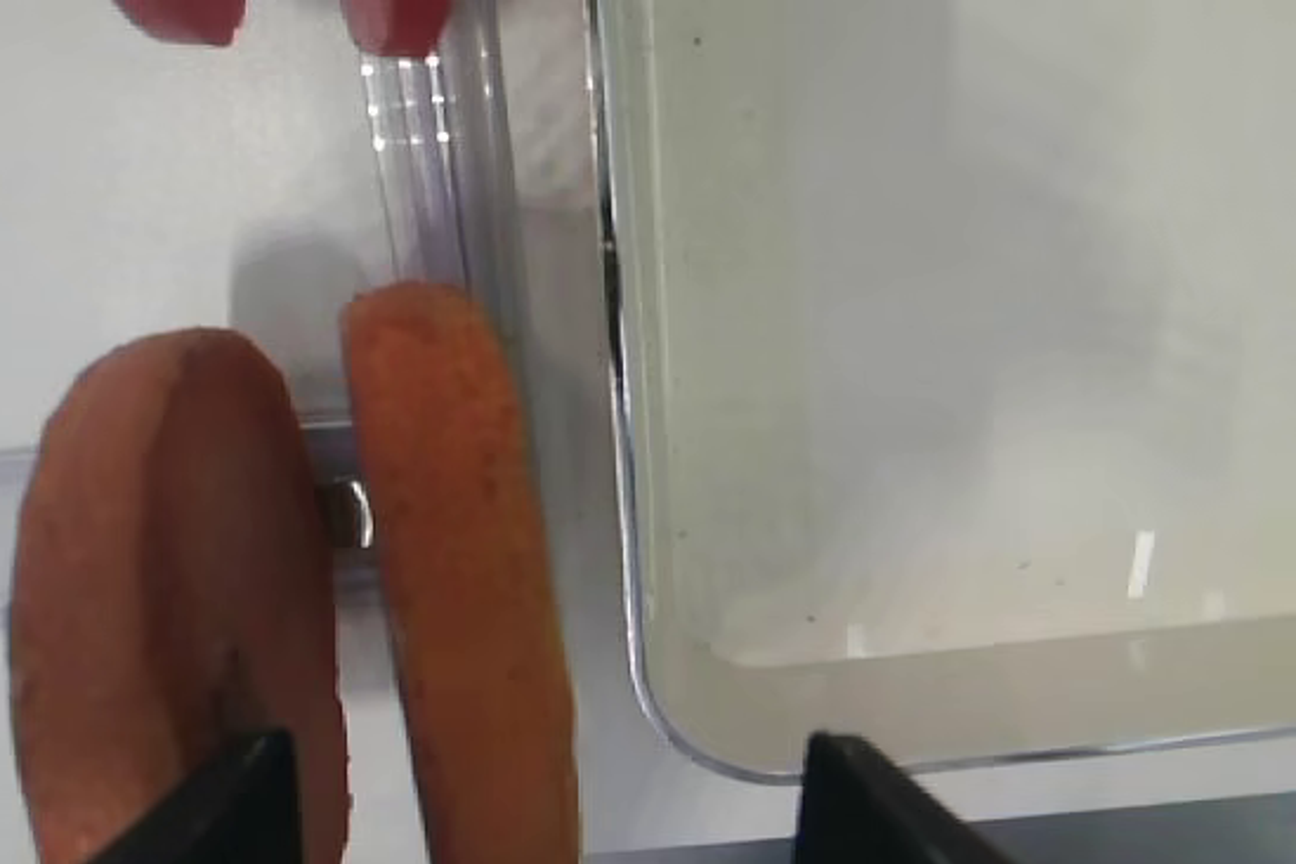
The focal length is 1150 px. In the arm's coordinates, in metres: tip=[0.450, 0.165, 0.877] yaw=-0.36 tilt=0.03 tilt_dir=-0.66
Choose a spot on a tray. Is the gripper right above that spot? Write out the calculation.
Tray: at (643, 588)
Spot straight below the gripper: (552, 775)
Error right in the image ≈ 0.021 m
Error up in the image ≈ -0.019 m (measured in the arm's xy plane; from this camera angle, the point appears above the landing spot)
Image right, in the arm's axes = (cos(yaw), sin(yaw)) = (cos(-0.36), sin(-0.36)) = (0.936, -0.352)
Image up, in the arm's axes = (-sin(yaw), cos(yaw)) = (0.352, 0.936)
Move = error right · image right + error up · image up = 0.021 · (0.936, -0.352) + (-0.019) · (0.352, 0.936) = (0.013, -0.025) m
Goal = tip + move = (0.450, 0.165) + (0.013, -0.025) = (0.463, 0.140) m
Distance to move = √(0.013² + (-0.025)²) = 0.028 m
Lined up (within 0.02 m)? 0.028 ≥ 0.02, so no
